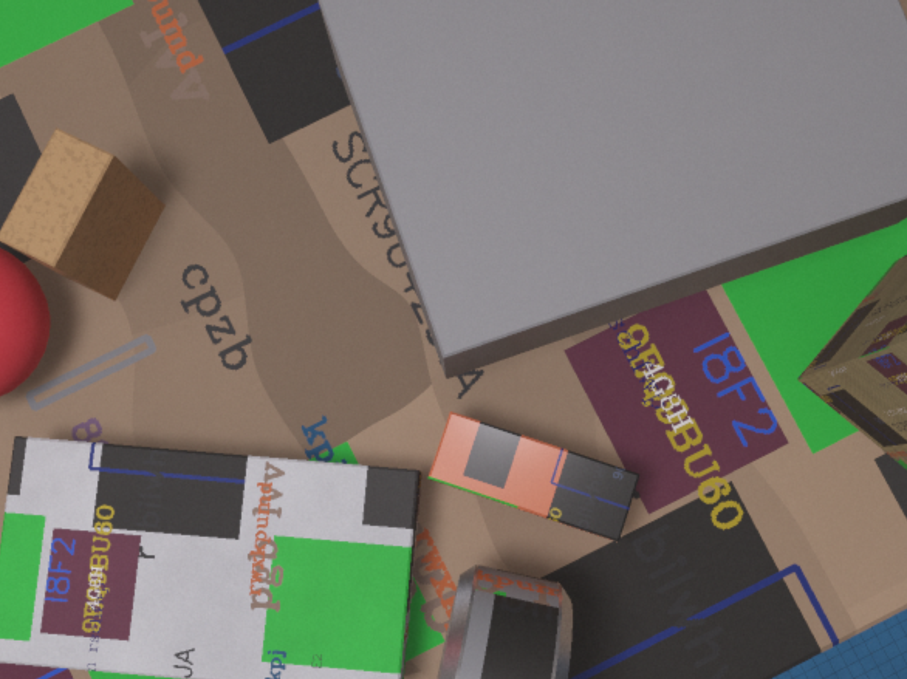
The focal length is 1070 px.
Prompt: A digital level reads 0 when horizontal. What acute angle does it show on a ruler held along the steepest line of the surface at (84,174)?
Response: about 0°

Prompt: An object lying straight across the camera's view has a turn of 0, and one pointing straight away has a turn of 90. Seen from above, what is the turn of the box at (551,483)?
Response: about 18°

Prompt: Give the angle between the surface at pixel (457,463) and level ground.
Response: about 0°

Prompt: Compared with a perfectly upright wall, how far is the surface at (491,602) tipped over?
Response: about 36°

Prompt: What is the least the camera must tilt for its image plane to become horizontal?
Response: about 8°

